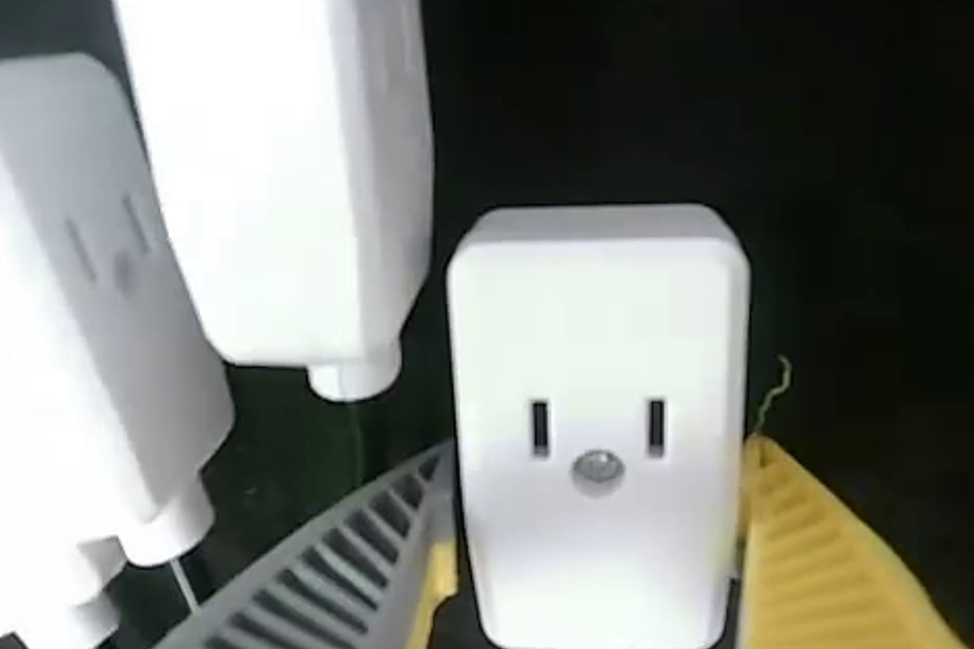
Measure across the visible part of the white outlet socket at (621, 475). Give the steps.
True span: about 3.2 cm
Opposite edges: (460, 475), (739, 475)
Span in the image = 739 - 460 = 279 px
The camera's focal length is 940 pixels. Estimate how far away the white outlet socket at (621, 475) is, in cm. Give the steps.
Distance = focal length * true span / span in the image = 940 * 3.2 / 279 = 10.8 cm
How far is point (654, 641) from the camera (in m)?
0.117
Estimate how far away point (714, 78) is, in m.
0.118
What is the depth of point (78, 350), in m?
0.107
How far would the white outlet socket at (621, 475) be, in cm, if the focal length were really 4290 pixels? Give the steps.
Distance = focal length * true span / span in the image = 4290 * 3.2 / 279 = 49.2 cm
